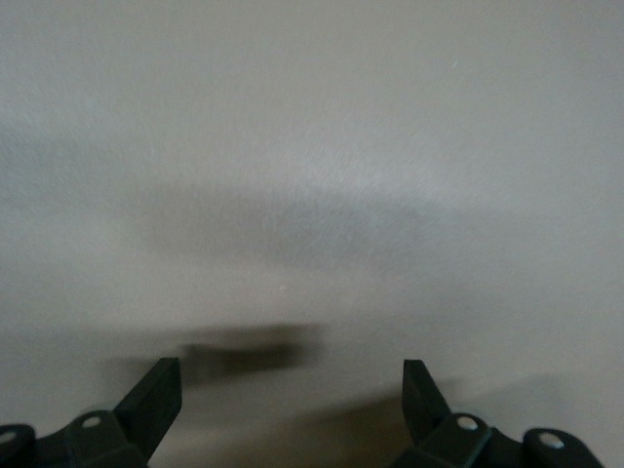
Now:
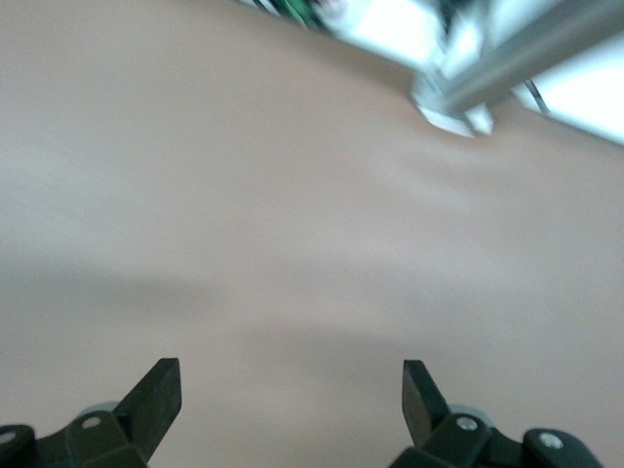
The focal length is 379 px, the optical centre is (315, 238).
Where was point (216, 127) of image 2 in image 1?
out of view
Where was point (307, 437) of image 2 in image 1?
[205, 438]
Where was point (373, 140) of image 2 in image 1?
out of view
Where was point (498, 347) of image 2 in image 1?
[541, 241]
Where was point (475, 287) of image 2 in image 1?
[508, 133]
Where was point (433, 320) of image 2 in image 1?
[437, 195]
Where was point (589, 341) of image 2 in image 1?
out of view
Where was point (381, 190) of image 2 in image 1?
out of view
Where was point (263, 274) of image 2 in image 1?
[48, 90]
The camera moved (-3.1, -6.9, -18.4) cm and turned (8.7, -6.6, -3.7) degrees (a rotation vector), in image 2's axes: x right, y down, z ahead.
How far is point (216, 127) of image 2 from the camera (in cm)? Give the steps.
In image 1: out of view, so can't triangulate
Depth by eye ≈ 32.6 cm
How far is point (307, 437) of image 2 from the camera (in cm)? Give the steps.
In image 1: (205, 438)
Lens distortion: small
Corrected for the turn = (205, 438) rotated by (-8.7, 6.6, 3.7) degrees = (228, 504)
Disparity in x = 228 - 307 = -79 px
Pixels from centre = 228 - 315 = -87 px
Depth = (focal length × move right - pixels from centre × move ahead) / disparity = (379 × (-3.1) - (-87) × (-18.4)) / (-79) = (-1174.9 - 1600.8) / (-79) = -2775.7 / (-79) = 35.1 cm
